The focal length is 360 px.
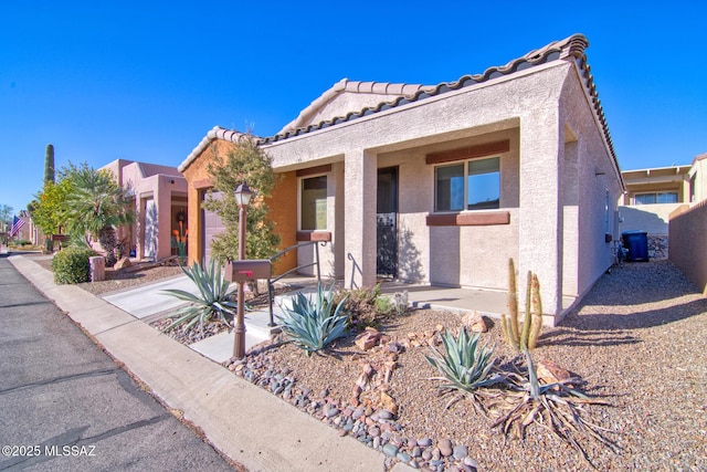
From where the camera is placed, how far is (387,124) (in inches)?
245

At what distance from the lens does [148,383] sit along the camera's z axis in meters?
4.48

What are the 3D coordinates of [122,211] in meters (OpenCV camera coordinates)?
(-9.32, -0.98, 14.48)

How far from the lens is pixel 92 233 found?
13.9 m

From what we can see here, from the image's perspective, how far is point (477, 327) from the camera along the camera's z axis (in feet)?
14.8

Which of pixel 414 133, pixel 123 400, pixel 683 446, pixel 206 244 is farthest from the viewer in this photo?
pixel 206 244

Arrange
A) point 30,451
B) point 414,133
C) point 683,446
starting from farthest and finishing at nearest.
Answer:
1. point 414,133
2. point 30,451
3. point 683,446

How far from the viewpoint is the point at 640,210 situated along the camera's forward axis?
19.6 m

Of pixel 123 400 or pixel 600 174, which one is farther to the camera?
pixel 600 174

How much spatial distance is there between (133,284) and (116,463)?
27.0 feet

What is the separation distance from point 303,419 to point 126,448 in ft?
5.06

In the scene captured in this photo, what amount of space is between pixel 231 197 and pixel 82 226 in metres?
10.4

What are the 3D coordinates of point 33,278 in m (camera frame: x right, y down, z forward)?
(-11.21, 1.47, 12.60)

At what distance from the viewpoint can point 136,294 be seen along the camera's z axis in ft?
28.1

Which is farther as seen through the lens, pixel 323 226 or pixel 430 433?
pixel 323 226

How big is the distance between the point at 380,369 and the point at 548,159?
3249 mm

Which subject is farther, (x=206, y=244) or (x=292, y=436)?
(x=206, y=244)

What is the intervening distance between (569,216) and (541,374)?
139 inches

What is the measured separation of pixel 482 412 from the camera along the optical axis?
3.07 meters

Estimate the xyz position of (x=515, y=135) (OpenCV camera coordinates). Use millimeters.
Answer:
(2936, -1823, 6523)

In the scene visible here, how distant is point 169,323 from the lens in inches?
250

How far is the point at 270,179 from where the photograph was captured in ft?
23.6

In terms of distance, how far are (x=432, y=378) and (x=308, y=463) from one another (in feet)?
4.58
